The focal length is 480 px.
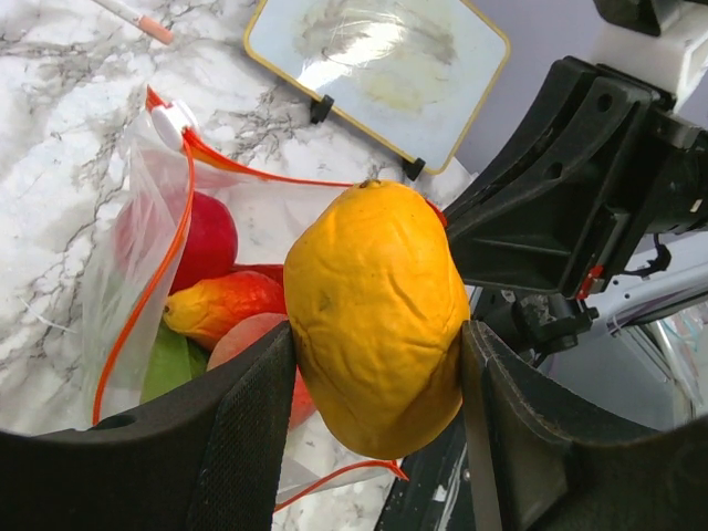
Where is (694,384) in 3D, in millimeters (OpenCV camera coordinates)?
(706, 248, 919)

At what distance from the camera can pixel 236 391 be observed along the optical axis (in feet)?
0.30

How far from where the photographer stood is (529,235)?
0.22m

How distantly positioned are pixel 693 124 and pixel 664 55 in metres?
0.03

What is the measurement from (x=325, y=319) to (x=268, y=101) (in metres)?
0.49

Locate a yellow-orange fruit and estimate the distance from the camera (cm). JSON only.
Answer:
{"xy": [377, 315], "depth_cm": 12.7}

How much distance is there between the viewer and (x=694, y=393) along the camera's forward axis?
2.964 ft

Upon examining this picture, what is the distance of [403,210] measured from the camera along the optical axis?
0.14 meters

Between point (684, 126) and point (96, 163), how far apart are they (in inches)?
16.61

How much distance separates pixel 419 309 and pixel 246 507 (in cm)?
6.2

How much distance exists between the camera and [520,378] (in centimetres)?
9.3

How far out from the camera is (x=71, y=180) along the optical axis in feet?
1.32

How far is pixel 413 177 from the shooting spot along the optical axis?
64.4cm

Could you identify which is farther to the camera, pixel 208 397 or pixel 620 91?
pixel 620 91

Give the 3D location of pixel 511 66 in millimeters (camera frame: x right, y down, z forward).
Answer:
(235, -296, 695)

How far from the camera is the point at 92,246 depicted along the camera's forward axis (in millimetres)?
388

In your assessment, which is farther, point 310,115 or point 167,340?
point 310,115

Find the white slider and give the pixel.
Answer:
(169,124)

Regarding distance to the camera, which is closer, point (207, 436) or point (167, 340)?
point (207, 436)
